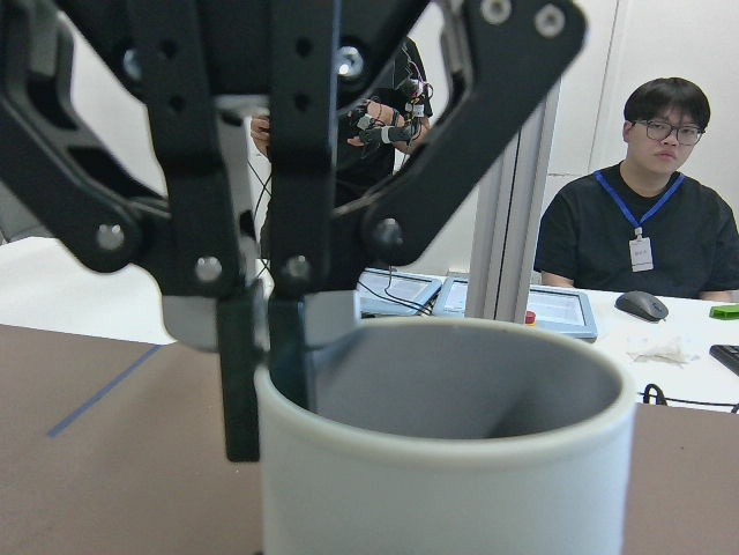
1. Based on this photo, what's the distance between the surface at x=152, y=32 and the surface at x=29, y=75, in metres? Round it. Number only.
0.03
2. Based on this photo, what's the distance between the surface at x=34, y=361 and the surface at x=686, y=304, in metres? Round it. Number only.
1.23
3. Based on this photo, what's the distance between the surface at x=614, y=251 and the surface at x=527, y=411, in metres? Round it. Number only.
1.42
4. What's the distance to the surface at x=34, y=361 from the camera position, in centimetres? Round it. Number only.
62
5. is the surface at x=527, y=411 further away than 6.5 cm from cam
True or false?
true
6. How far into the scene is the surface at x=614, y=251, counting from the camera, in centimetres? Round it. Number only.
143
